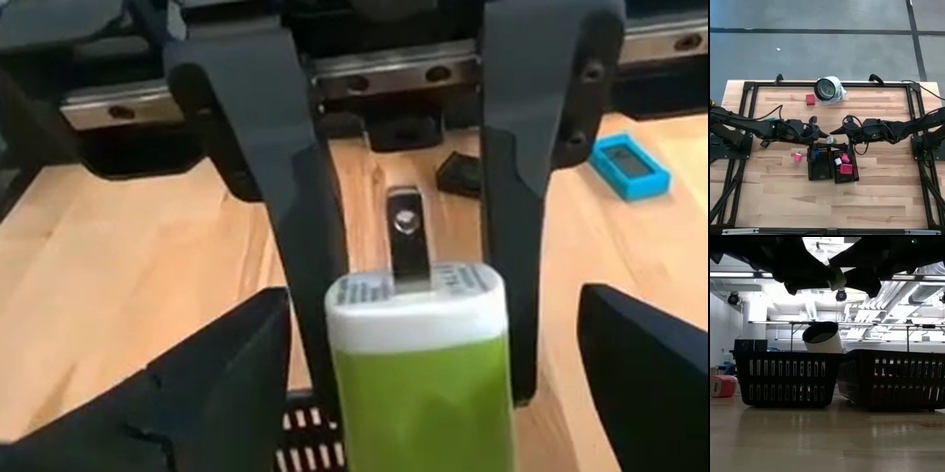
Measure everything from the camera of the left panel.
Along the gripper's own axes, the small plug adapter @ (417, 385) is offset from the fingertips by 6 mm left, 0 mm down and 21 mm back.
